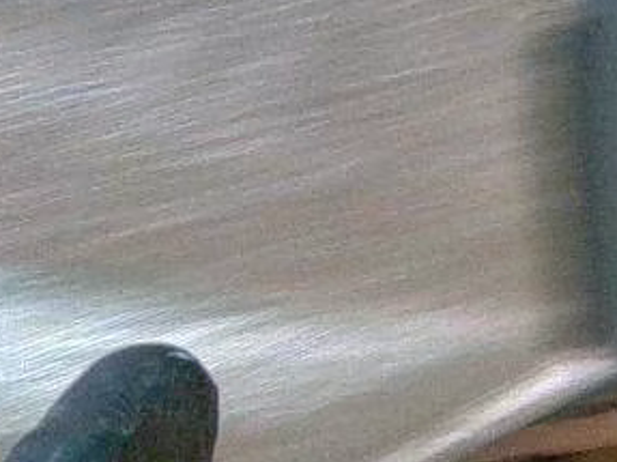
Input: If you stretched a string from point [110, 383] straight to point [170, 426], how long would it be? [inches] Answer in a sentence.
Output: Point [110, 383] and point [170, 426] are 0.3 in apart.
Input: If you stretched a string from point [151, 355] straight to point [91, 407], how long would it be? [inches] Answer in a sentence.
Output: Point [151, 355] and point [91, 407] are 0.6 in apart.
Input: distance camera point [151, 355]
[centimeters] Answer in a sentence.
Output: Looking through the camera, point [151, 355] is about 9.4 cm away.
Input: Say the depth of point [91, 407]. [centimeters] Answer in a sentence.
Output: Along the camera's viewing axis, point [91, 407] is 8.1 cm out.
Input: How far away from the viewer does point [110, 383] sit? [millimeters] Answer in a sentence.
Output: The camera is separated from point [110, 383] by 86 mm.
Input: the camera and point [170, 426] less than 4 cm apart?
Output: no
